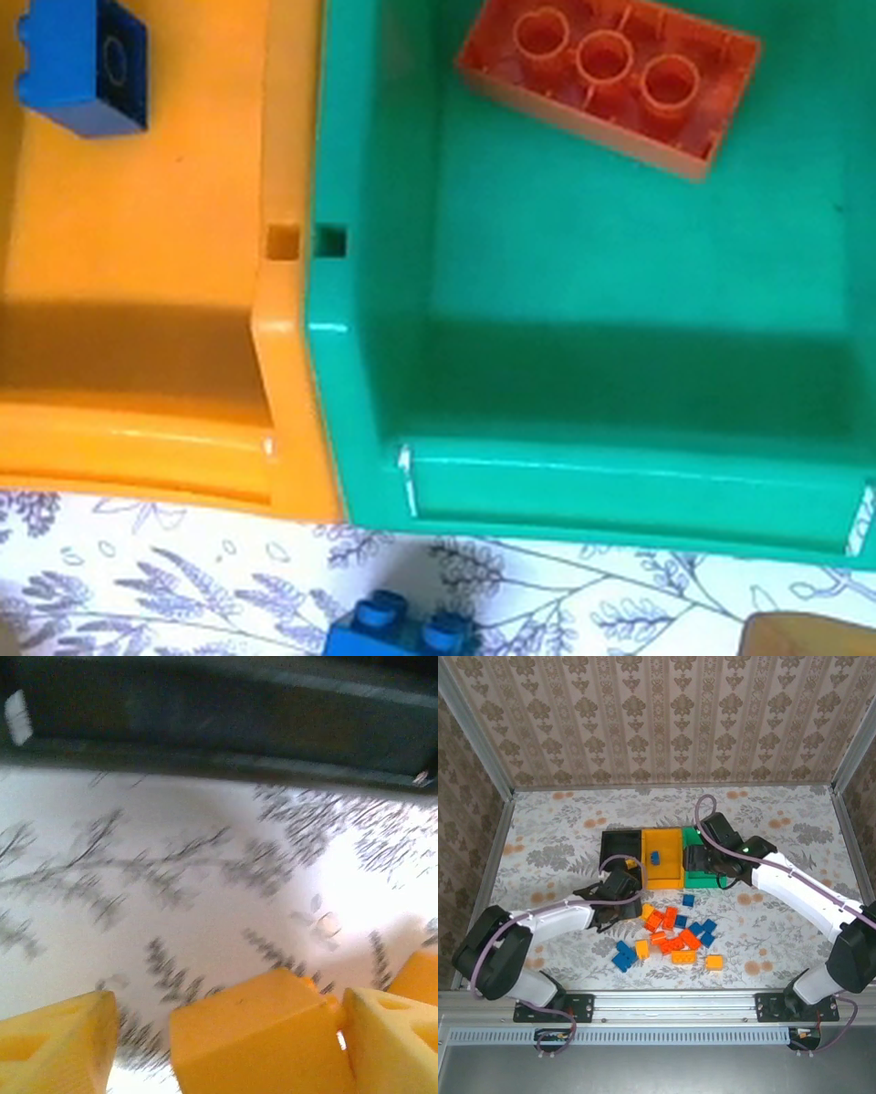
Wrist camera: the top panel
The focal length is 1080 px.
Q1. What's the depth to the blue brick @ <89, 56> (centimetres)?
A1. roughly 25.9 centimetres

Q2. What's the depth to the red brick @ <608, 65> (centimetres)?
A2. roughly 25.3 centimetres

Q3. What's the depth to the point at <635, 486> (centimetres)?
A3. roughly 22.2 centimetres

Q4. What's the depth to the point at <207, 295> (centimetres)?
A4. roughly 28.2 centimetres

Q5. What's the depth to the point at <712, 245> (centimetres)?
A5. roughly 26.2 centimetres

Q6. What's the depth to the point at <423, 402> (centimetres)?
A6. roughly 26.0 centimetres

